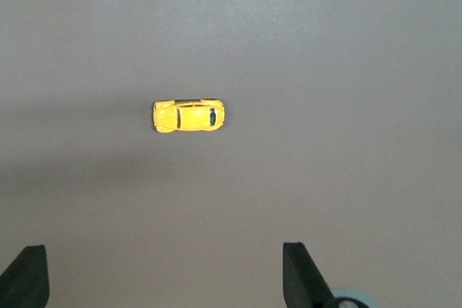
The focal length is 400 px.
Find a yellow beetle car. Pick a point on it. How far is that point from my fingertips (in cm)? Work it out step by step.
Where the fingertips would meet: at (167, 249), depth ≈ 16.4 cm
Yellow beetle car: at (196, 115), depth ≈ 58.5 cm
Forward = object depth - fingertip depth = 58.5 - 16.4 = 42.1 cm
Right of the fingertips ≈ 1.5 cm
Down from the fingertips ≈ -4.3 cm
Distance = √(forward² + right² + down²) = √(42.1² + 1.5² + (-4.3)²) = 42.3 cm
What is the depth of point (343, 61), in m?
0.61
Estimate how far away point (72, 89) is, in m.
0.60
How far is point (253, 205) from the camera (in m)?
0.64
